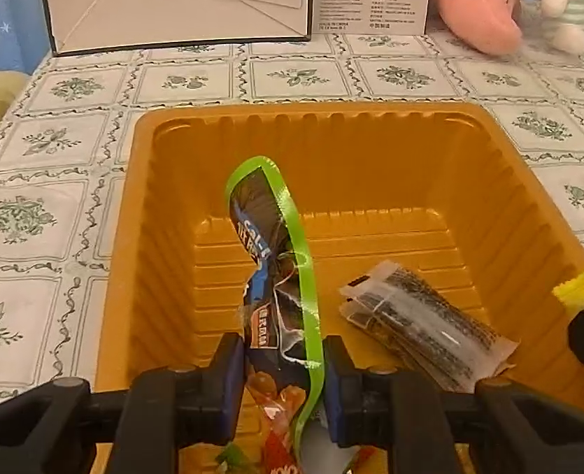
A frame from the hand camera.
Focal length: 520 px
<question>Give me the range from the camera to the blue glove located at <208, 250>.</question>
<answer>no blue glove in view</answer>
<question>How much extra distance from the camera does the floral tablecloth located at <19, 219> have compared with the point at <35, 447>?</question>
<answer>24 centimetres</answer>
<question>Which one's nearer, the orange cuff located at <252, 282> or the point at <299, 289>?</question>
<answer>not in the image</answer>
<question>checking depth order, the crumpled green-edged snack packet or the point at <86, 294> nearer the camera?</question>
<answer>the crumpled green-edged snack packet</answer>
<question>Where in the image can you see the ribbed orange plastic tray?</question>
<answer><152, 226></answer>
